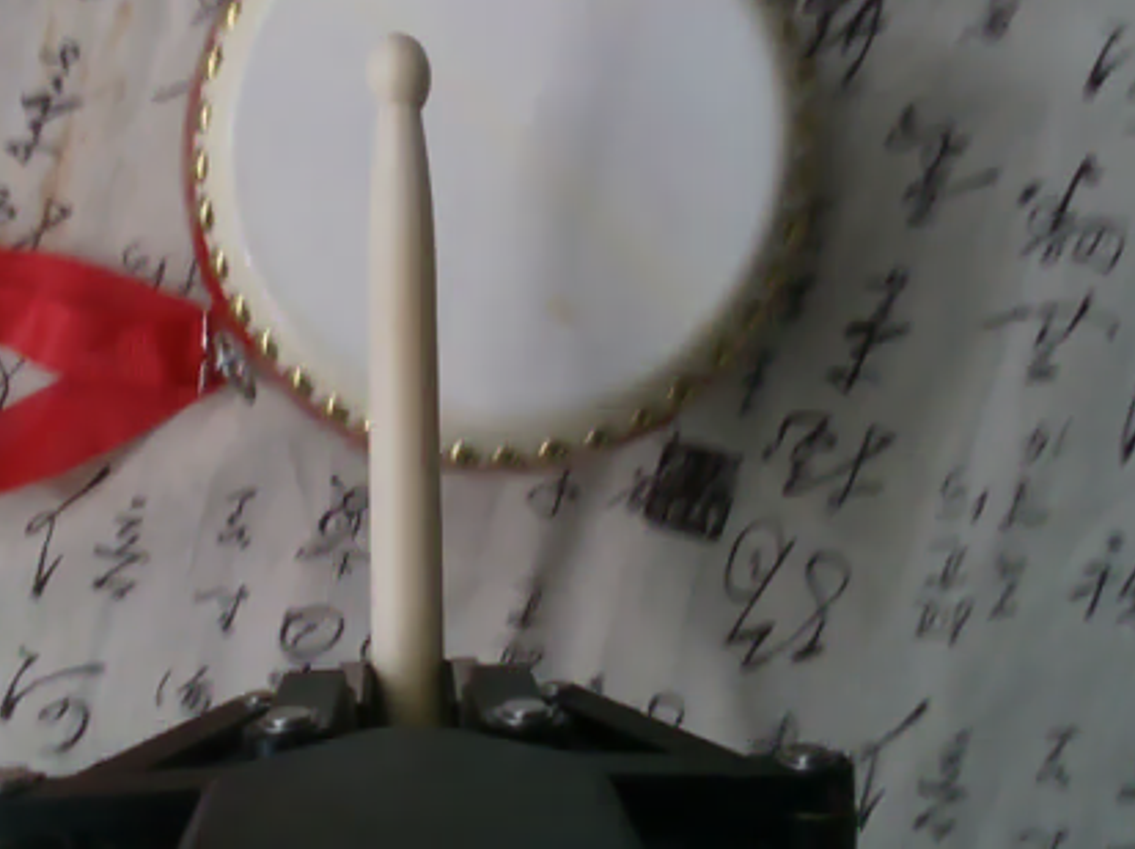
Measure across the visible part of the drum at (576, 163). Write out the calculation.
True span ≈ 16.0 cm
Endpoints: (190, 163), (803, 163)
Apparent span = 803 − 190 = 613 px
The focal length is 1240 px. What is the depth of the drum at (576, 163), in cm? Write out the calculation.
Distance from the camera = focal length × true span / apparent span = 1240 × 16.0 / 613 = 32.4 cm
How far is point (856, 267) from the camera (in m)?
0.43
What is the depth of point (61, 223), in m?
0.44
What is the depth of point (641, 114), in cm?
31.8
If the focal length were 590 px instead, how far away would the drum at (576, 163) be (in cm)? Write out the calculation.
Distance from the camera = focal length × true span / apparent span = 590 × 16.0 / 613 = 15.4 cm
